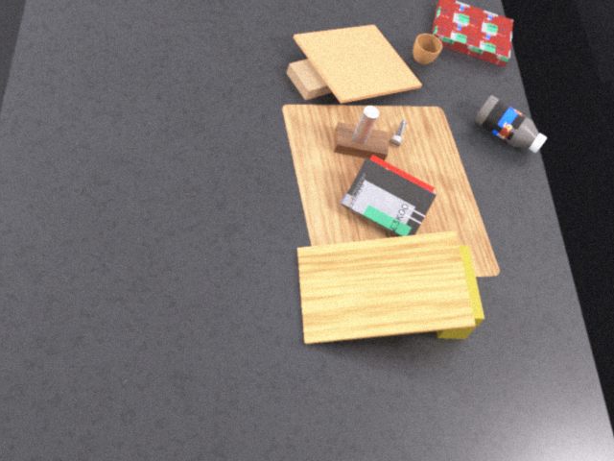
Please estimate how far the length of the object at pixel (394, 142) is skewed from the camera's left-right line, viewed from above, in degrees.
70
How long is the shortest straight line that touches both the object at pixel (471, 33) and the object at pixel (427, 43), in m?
0.023
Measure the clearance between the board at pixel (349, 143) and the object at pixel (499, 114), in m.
0.165
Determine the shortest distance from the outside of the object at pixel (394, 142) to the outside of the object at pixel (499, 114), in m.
0.120
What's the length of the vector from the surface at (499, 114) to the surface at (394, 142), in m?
0.185
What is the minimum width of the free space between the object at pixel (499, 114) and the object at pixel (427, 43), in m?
0.119
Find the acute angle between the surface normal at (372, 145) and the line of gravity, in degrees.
1
